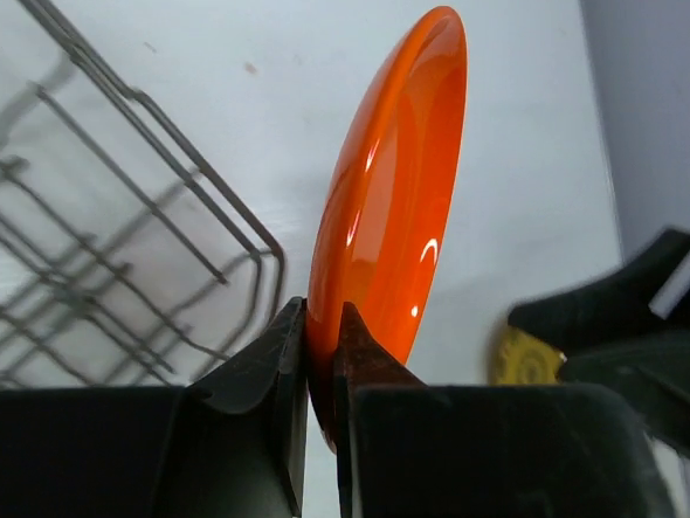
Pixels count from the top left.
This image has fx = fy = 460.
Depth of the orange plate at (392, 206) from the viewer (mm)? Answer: Around 198mm.
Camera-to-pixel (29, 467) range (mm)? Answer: 31mm, roughly.
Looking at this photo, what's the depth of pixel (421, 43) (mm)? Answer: 127mm from the camera.
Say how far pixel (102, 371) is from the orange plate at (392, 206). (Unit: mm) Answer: Straight line: 209mm.
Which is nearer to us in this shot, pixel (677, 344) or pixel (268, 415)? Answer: Should be pixel (268, 415).
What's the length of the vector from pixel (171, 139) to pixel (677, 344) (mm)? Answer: I'd say 312mm.
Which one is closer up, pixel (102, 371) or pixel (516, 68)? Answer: Pixel (102, 371), I think.
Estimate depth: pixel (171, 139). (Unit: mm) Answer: 310mm, roughly.
